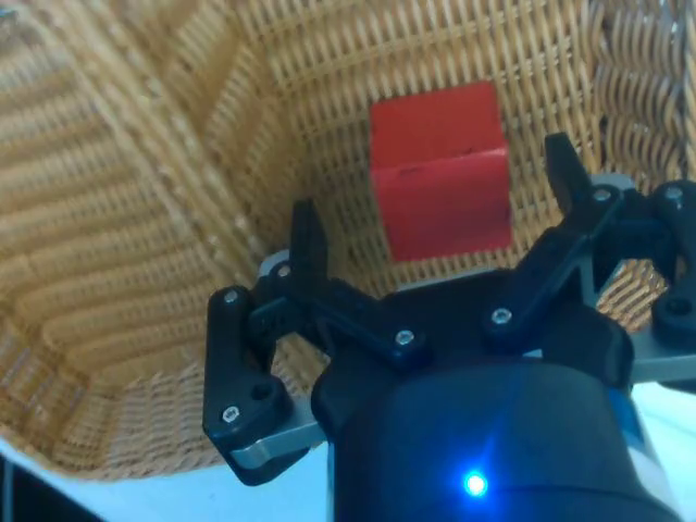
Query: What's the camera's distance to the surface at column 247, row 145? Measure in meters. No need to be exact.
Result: 0.26 meters
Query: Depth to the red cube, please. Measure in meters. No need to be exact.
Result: 0.24 meters
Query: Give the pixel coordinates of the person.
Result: not in the image
